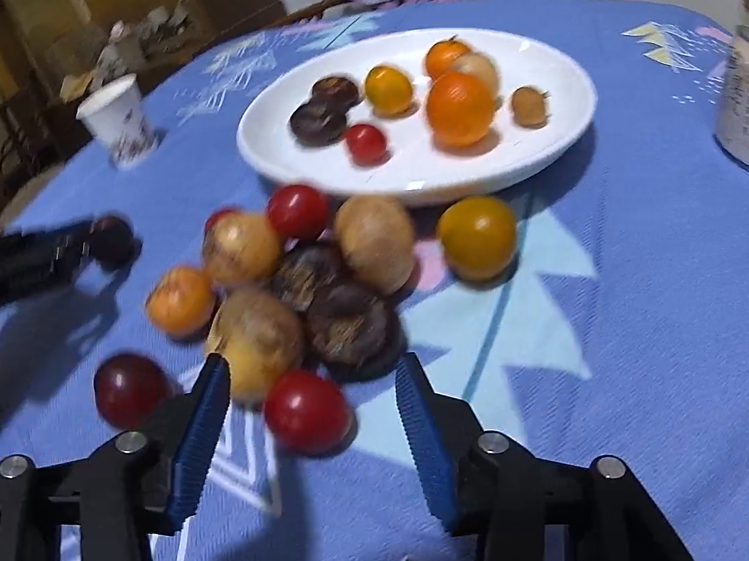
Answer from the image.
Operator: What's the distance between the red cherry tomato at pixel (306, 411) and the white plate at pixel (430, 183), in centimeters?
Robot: Straight line: 11.2 centimeters.
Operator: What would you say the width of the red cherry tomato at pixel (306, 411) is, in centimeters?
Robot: I'd say 3.2 centimeters.
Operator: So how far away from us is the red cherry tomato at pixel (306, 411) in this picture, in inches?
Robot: Maybe 5.4 inches.
